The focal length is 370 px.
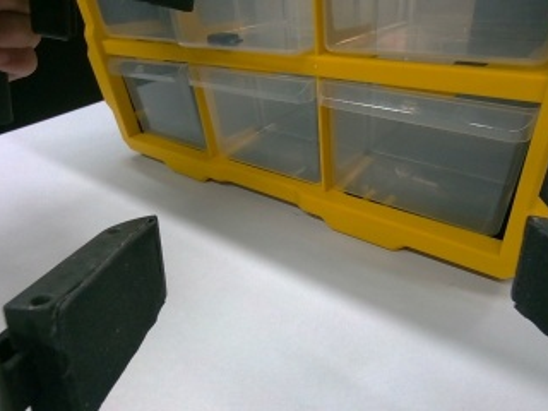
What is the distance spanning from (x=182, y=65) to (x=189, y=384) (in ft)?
0.750

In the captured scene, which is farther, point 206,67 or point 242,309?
point 206,67

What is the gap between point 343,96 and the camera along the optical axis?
21.3 centimetres

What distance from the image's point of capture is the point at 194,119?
13.29 inches

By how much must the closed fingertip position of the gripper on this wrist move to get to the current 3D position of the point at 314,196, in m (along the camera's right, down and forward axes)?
(0.012, -0.013, 0.157)

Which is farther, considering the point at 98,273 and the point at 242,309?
the point at 242,309

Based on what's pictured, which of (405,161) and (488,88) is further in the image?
(405,161)

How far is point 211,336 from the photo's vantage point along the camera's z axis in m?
0.208

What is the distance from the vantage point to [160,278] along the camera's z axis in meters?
0.094

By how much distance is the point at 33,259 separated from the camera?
0.290m

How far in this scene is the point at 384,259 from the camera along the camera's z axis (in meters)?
0.239

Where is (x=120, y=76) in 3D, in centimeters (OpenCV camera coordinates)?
(-15.0, -12.8, 38.0)

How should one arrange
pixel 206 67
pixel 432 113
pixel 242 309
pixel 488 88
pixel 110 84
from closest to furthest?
1. pixel 488 88
2. pixel 432 113
3. pixel 242 309
4. pixel 206 67
5. pixel 110 84

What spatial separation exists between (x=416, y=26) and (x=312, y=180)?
0.425 ft

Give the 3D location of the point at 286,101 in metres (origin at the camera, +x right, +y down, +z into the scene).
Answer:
(0.009, -0.067, 0.240)

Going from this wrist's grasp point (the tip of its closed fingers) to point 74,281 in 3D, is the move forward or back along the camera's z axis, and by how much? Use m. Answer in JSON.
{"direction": "back", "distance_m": 0.045}

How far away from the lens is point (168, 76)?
31.0 cm

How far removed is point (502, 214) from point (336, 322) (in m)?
0.110

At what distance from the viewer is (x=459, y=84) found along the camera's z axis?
0.560 ft

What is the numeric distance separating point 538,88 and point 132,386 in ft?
0.768

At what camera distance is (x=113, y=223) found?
0.315m

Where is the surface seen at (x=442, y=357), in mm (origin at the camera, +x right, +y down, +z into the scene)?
(83, 75, 176)

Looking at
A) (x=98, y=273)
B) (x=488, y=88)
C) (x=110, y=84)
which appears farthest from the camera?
(x=110, y=84)

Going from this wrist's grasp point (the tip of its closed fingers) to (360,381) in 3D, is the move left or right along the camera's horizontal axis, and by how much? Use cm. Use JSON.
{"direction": "right", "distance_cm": 2.3}

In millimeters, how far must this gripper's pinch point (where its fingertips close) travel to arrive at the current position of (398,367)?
106

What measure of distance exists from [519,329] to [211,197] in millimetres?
245

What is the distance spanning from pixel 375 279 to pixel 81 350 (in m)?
0.187
